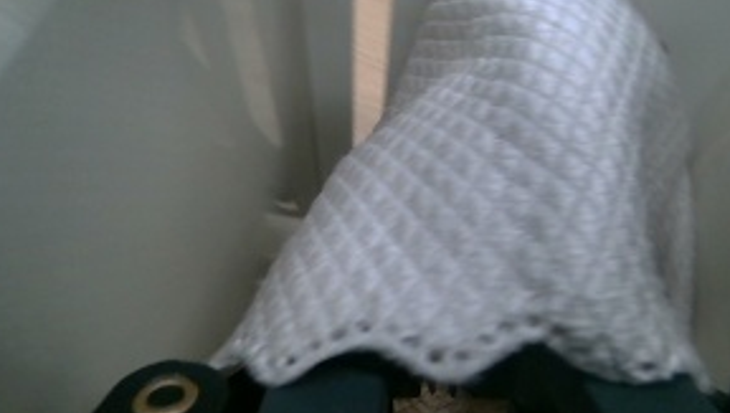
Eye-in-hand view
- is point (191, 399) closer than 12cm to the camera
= Yes.
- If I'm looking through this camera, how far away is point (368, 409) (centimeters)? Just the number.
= 5.8
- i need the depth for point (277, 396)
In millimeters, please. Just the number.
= 60
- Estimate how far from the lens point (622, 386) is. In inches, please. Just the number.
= 2.3
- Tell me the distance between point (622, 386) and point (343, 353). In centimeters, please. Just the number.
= 3.2
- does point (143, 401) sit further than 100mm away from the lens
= No.
